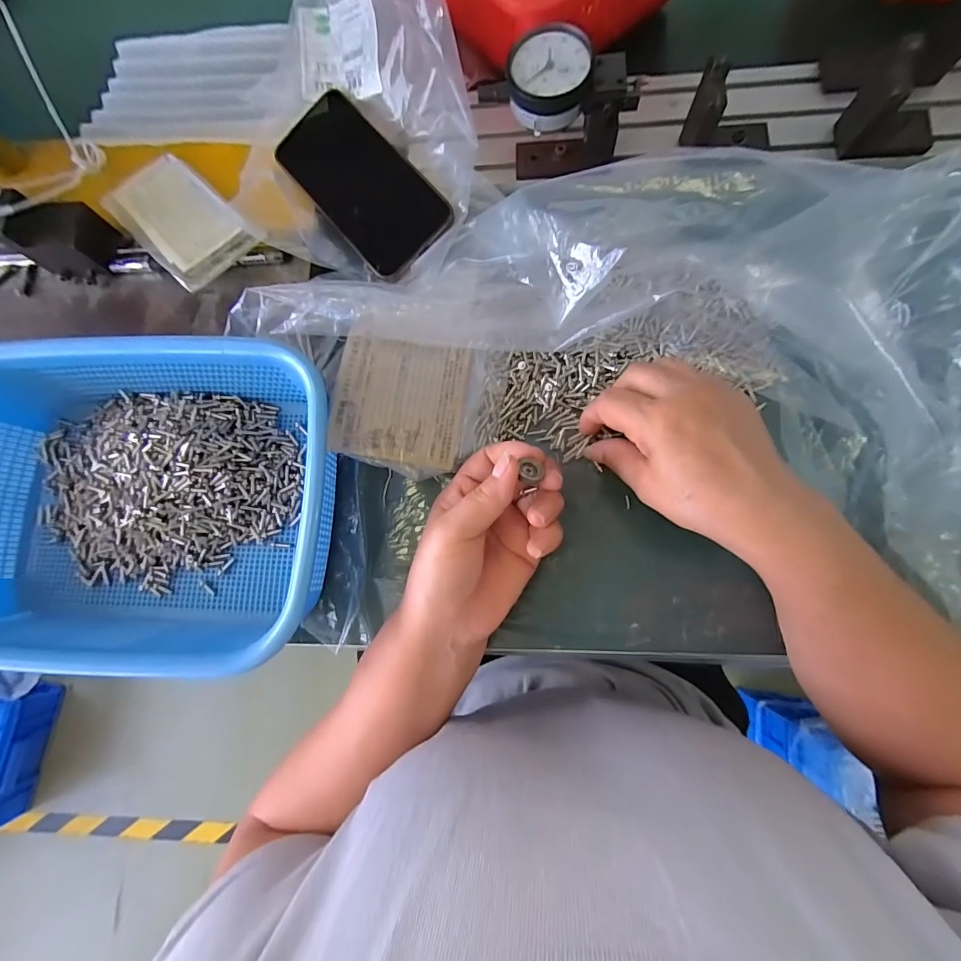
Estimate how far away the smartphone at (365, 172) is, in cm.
34.7
